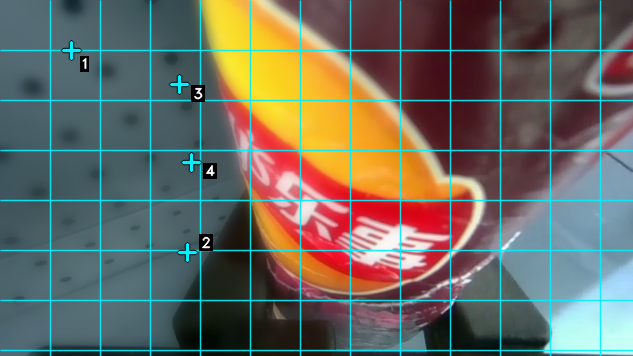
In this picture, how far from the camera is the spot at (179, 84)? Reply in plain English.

Maybe 142 millimetres.

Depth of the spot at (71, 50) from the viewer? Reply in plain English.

It's roughly 114 millimetres from the lens.

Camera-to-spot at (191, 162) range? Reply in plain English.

It's roughly 176 millimetres from the lens.

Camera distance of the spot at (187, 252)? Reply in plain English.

It's about 230 millimetres away.

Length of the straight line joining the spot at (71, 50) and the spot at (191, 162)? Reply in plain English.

Roughly 74 millimetres.

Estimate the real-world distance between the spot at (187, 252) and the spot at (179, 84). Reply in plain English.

Looks like 132 millimetres.

